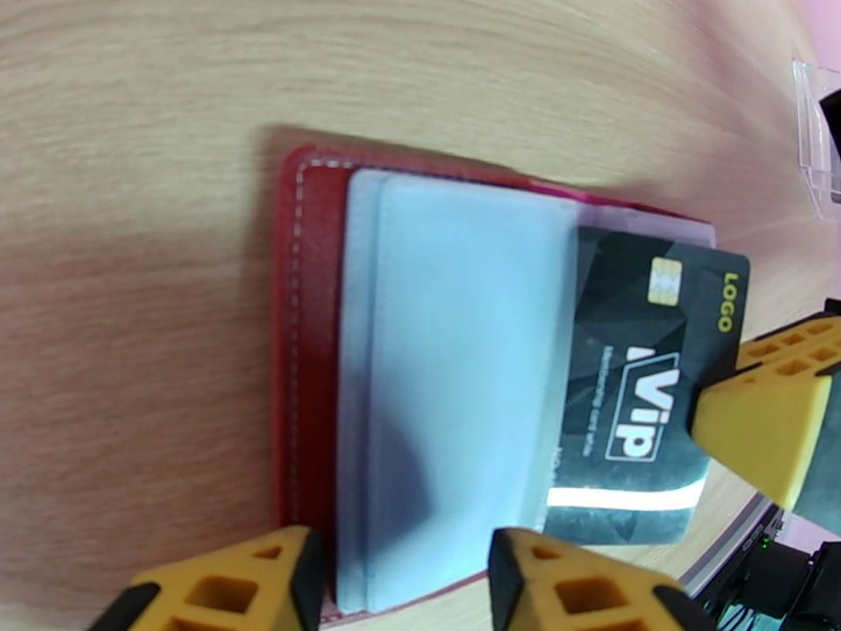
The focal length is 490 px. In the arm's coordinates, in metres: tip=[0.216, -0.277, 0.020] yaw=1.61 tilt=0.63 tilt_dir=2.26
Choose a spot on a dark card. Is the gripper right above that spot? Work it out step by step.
Dark card: pixel (649, 410)
Going straight down, the gripper lands at: (394, 534)
Error right in the image ≈ 0.067 m
Error up in the image ≈ 0.019 m
Image right, in the arm's axes = (cos(yaw), sin(yaw)) = (cos(1.61), sin(1.61)) = (-0.039, 0.999)
Image up, in the arm's axes = (-sin(yaw), cos(yaw)) = (-0.999, -0.039)
Move = error right × image right + error up × image up = 0.067 × (-0.039, 0.999) + 0.019 × (-0.999, -0.039) = (-0.022, 0.066) m
Goal = tip + move = (0.216, -0.277) + (-0.022, 0.066) = (0.194, -0.211) m
Length of the move = √((-0.022)² + 0.066²) = 0.070 m
Lined up (within 0.02 m)? 0.070 ≥ 0.02, so no
